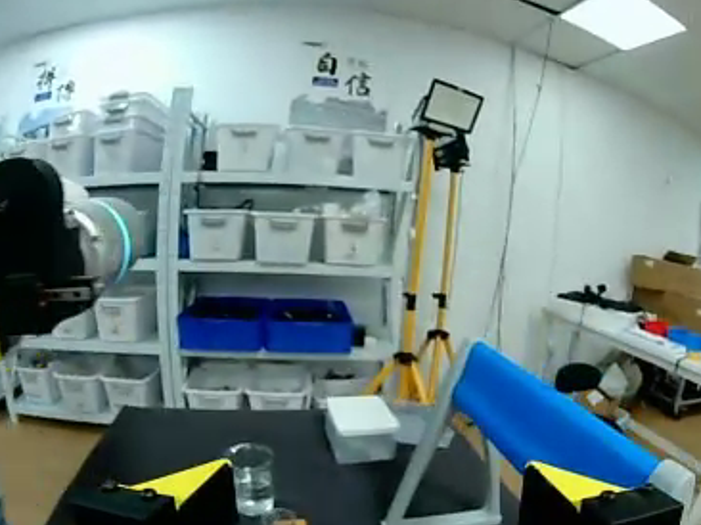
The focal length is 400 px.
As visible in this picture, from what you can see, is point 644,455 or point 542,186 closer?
point 644,455

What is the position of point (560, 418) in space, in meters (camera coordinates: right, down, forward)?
(0.147, 0.106, 0.239)

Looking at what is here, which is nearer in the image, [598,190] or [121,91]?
[121,91]

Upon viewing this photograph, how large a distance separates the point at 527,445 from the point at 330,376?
2.133m

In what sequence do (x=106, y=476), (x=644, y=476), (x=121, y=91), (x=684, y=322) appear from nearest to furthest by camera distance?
(x=644, y=476) → (x=106, y=476) → (x=121, y=91) → (x=684, y=322)

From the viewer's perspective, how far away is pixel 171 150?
5.753ft

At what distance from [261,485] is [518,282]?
254.4cm

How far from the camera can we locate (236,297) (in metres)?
2.357

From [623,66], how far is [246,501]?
133.08 inches

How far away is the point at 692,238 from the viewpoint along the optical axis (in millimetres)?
2919

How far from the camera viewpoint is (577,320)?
6.704ft

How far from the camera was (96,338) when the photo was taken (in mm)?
1823

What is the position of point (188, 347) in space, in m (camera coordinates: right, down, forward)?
(-0.778, 0.382, 1.792)

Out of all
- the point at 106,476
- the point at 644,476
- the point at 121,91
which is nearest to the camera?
the point at 644,476

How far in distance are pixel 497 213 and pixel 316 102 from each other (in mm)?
1365

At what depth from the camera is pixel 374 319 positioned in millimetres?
2490

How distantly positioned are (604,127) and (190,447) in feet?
11.169

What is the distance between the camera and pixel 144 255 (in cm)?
187.1

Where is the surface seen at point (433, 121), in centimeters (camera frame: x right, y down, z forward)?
(35.7, -63.7, 170.7)

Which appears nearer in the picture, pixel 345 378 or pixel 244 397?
pixel 244 397

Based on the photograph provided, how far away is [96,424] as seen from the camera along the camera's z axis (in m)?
1.901

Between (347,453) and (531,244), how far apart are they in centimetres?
244.4

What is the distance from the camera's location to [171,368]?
6.007 ft
